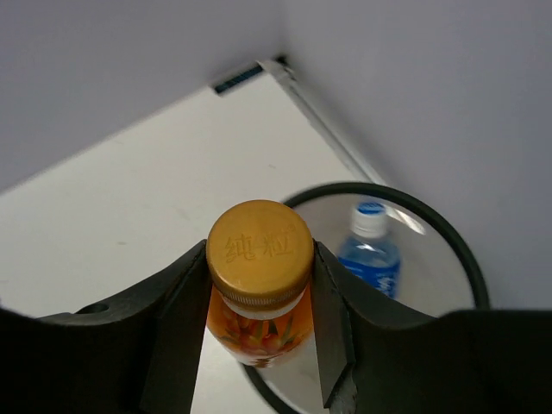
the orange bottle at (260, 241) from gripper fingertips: 0.03 m
